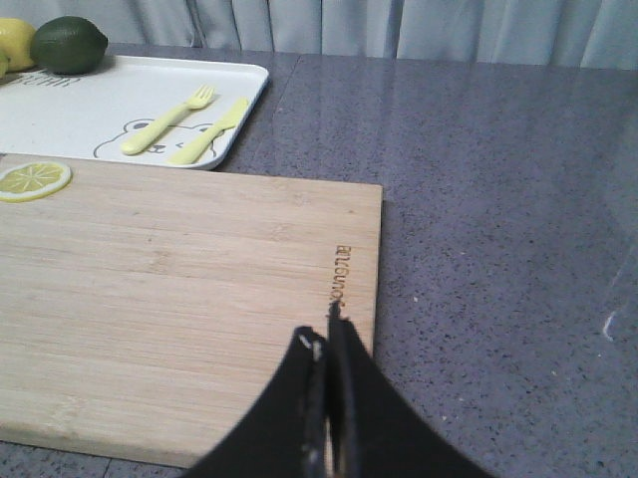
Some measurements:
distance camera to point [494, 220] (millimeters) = 396
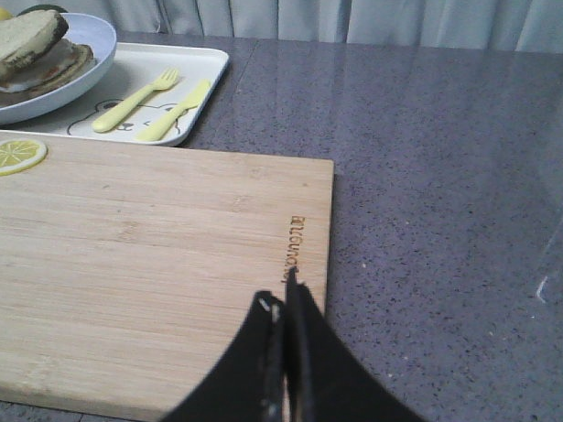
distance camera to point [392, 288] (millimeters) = 308
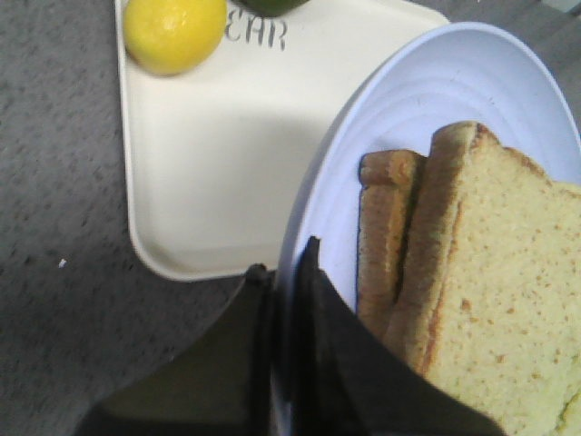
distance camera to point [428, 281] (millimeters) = 158
